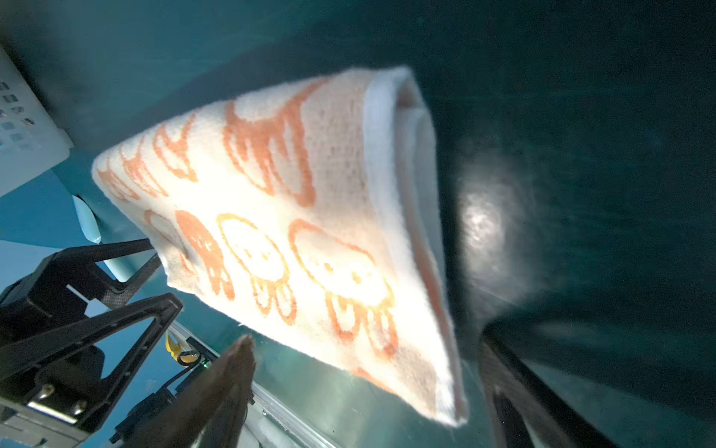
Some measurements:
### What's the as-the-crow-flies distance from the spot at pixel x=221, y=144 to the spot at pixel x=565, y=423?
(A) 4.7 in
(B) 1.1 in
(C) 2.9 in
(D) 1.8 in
A

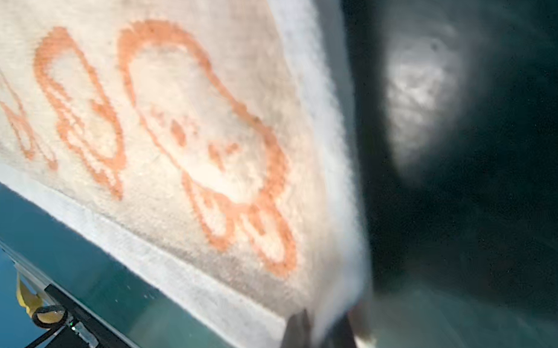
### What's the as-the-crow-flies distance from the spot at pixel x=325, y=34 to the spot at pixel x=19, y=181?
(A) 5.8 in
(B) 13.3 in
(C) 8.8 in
C

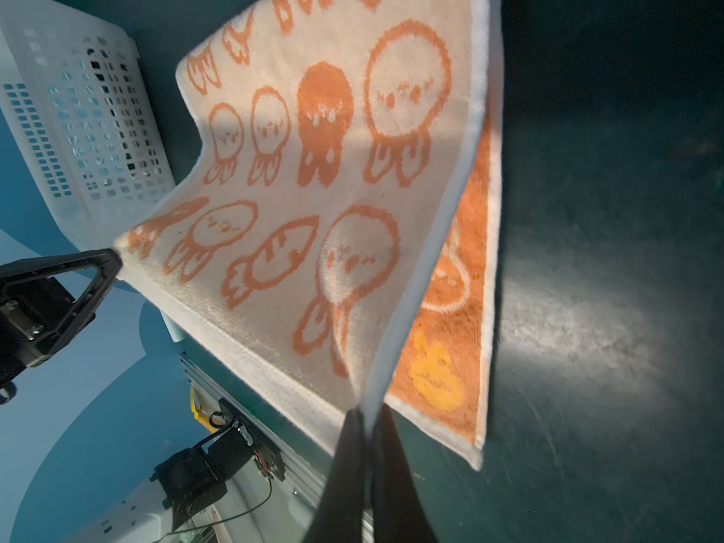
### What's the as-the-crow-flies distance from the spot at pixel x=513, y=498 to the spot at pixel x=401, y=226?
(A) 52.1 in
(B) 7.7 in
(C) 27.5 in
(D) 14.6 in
B

